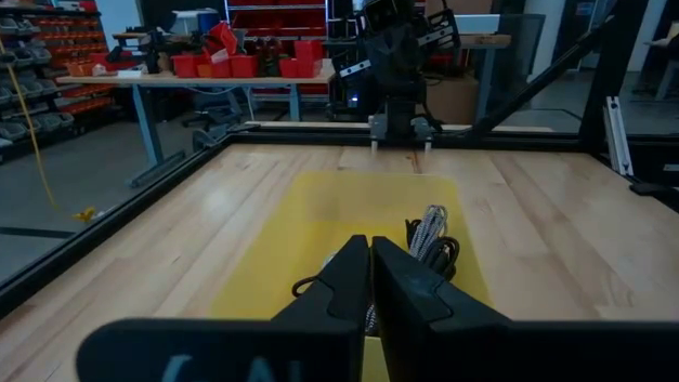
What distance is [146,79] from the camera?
88.89 inches

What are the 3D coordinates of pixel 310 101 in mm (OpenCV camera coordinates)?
(-357, -1096, 4301)

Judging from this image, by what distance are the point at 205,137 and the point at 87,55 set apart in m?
4.51

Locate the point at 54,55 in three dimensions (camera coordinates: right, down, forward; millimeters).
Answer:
(-2981, -1416, 3675)

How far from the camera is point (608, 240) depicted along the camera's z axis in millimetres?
408

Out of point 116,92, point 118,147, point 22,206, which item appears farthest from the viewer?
point 116,92

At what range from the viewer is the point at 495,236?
0.42 m

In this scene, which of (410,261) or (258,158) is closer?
(410,261)

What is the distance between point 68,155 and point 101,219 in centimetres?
365.0

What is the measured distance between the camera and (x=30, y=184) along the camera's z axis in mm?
2711

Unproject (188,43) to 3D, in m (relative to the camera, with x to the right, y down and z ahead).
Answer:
(-1.063, -1.039, 2.481)

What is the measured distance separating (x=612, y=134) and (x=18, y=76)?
179.91 inches

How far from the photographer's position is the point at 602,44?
0.60m

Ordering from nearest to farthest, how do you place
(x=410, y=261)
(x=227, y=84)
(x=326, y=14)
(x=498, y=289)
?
(x=410, y=261), (x=498, y=289), (x=227, y=84), (x=326, y=14)

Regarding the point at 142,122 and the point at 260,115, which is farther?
the point at 260,115

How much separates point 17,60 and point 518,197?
175.16 inches

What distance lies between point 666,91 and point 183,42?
19.057ft

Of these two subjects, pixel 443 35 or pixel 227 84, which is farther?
pixel 227 84

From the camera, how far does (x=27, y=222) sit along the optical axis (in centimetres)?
219.5

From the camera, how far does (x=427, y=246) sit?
0.34 meters

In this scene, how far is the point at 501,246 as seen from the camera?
1.317ft

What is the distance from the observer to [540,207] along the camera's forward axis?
484 mm

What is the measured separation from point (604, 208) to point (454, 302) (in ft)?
1.77
